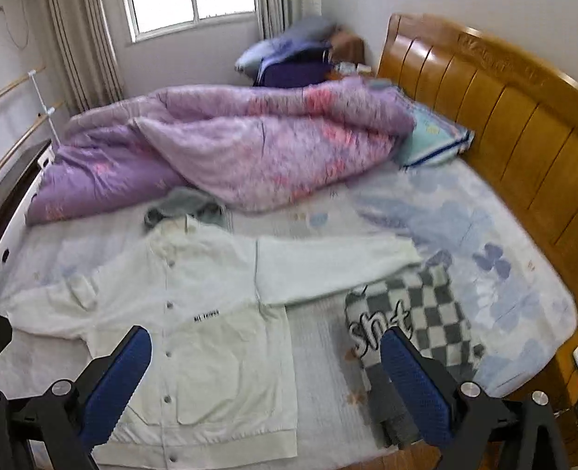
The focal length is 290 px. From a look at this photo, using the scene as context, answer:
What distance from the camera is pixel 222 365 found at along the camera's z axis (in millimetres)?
534

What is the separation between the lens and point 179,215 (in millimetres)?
798

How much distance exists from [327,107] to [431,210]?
0.48 meters

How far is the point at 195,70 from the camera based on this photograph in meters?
2.65

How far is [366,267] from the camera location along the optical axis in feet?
2.27

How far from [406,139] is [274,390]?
978 millimetres

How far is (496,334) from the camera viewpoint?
0.56 m

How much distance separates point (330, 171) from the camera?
866 millimetres

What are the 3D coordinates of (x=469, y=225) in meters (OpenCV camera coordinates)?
(0.592, -0.039, 0.805)

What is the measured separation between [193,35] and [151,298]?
291.5 centimetres

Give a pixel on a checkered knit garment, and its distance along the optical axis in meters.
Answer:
(413,323), 0.530 meters

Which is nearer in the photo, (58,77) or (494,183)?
(494,183)

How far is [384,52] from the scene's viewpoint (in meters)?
1.46

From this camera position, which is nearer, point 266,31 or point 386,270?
point 386,270

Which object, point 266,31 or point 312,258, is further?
point 266,31

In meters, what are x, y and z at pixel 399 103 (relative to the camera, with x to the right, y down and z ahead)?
(0.400, -0.469, 0.895)

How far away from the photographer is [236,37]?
2508 mm

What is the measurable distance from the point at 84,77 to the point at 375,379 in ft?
11.40
